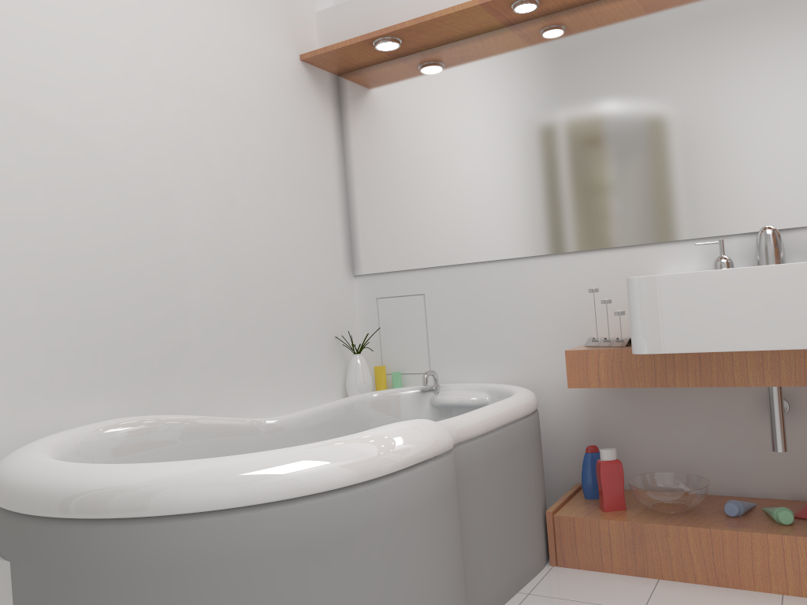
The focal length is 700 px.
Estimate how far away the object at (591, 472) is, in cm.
244.9
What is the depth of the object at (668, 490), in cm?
226.2
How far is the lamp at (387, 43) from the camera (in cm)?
273.5
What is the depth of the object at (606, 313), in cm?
231.6
